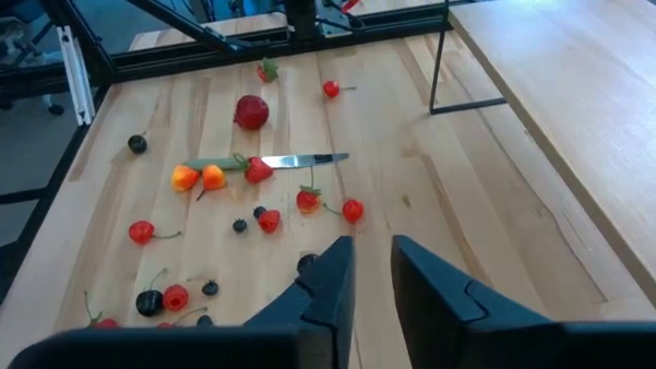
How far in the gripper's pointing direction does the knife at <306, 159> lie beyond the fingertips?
Roughly 0.354 m
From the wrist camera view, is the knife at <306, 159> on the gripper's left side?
Yes
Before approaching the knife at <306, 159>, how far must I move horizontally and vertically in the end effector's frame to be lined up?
Left 0.063 m, down 0.064 m
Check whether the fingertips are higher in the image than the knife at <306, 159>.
No
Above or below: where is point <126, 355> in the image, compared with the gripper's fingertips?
Below
